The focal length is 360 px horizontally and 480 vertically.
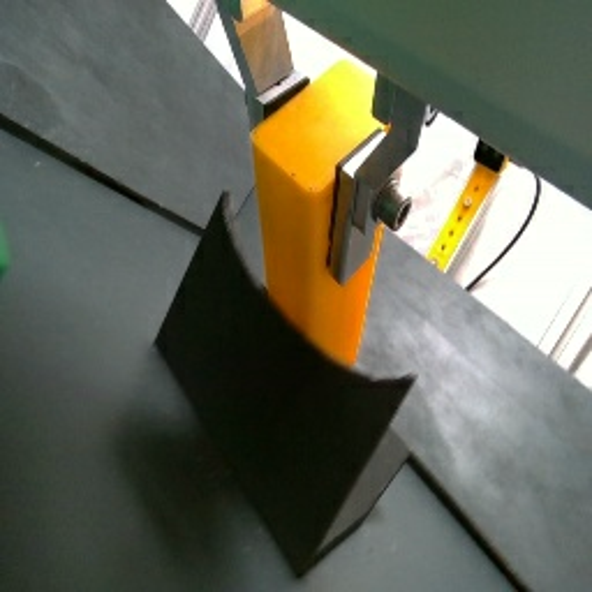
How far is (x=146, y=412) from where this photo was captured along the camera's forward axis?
0.508ft

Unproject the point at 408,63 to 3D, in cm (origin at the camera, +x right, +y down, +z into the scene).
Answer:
(2.2, -3.2, 6.5)

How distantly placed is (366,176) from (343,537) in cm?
13.7

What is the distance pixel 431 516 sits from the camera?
0.921 feet

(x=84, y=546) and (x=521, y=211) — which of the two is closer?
(x=84, y=546)

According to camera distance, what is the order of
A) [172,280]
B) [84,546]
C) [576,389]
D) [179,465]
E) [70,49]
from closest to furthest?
[84,546] → [179,465] → [172,280] → [70,49] → [576,389]

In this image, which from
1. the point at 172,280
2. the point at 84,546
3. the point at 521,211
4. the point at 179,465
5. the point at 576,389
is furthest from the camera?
the point at 521,211

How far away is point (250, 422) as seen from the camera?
163 millimetres

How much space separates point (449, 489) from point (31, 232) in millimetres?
349

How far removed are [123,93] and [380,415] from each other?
0.375 meters

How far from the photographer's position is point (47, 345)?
0.475 ft

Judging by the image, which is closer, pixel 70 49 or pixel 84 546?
pixel 84 546

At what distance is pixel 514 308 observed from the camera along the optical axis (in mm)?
516

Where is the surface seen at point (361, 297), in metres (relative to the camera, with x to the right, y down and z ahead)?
(0.035, 0.000, 0.175)

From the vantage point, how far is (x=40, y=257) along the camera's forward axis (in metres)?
0.190

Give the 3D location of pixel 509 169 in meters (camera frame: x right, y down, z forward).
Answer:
(0.344, -0.150, 0.560)

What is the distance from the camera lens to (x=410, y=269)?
47.4 centimetres

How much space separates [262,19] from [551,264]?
0.542 meters

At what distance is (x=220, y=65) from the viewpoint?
1.714ft

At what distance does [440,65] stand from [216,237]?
14.3cm

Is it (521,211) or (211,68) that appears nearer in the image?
(211,68)

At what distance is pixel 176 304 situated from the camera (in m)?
0.198

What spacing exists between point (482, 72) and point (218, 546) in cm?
12.9
